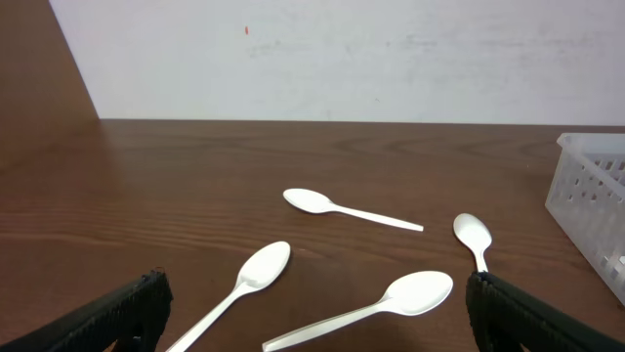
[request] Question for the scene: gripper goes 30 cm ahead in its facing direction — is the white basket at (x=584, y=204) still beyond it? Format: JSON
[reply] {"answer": false}
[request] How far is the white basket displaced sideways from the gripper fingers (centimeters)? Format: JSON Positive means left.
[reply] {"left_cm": -26.1}
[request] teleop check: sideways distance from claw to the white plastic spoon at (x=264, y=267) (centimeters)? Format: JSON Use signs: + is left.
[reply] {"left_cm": 4.8}
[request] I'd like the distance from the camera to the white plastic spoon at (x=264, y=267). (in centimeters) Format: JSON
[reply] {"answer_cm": 30.4}
